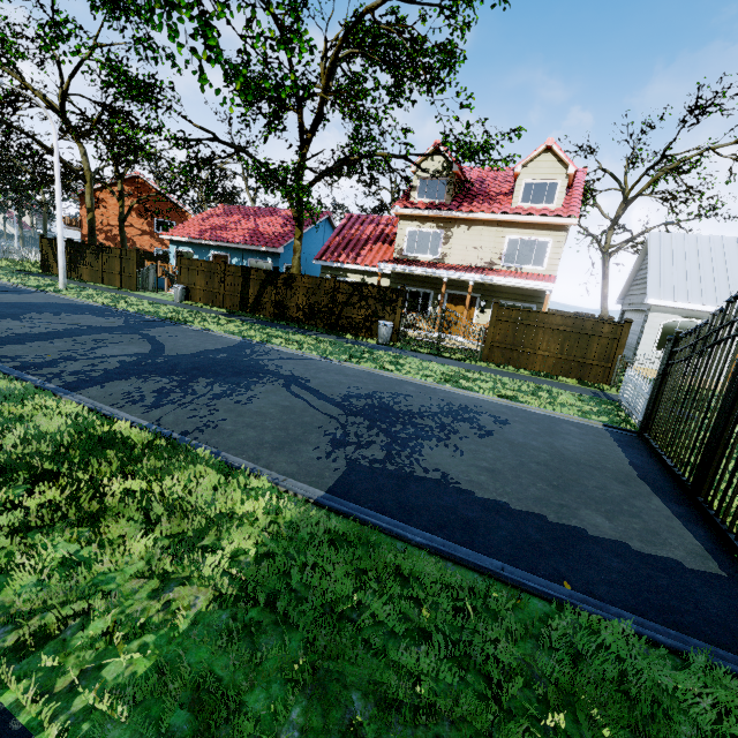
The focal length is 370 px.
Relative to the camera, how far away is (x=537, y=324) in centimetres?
1386

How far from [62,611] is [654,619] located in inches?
197

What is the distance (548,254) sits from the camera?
16812 millimetres

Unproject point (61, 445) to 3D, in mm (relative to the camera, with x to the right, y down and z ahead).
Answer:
(-4057, 1012, 4871)

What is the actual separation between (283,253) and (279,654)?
23.8 m

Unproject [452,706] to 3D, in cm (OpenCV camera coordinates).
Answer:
(54, 219, 240)

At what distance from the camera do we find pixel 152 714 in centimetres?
213

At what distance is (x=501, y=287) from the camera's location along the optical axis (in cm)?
1786

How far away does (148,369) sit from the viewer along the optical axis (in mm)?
8617

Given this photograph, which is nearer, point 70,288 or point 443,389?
point 443,389

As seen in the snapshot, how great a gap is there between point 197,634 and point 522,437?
6700 mm

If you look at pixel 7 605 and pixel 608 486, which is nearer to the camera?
pixel 7 605

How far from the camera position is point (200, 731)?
6.82 feet

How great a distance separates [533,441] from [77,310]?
17.0 m

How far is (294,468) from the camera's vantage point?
5227 mm

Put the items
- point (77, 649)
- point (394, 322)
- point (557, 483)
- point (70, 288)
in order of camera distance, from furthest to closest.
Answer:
point (70, 288)
point (394, 322)
point (557, 483)
point (77, 649)

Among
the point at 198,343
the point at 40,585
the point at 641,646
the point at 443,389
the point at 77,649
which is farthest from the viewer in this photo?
the point at 198,343

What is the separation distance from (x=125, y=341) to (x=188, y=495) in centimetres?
883

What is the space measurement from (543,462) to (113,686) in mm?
6337

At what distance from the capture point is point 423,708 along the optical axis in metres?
2.38

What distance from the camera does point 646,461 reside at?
7.29 m

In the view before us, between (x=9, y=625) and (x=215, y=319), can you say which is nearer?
(x=9, y=625)

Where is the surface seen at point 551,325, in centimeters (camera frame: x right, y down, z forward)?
(677, -160, 1367)
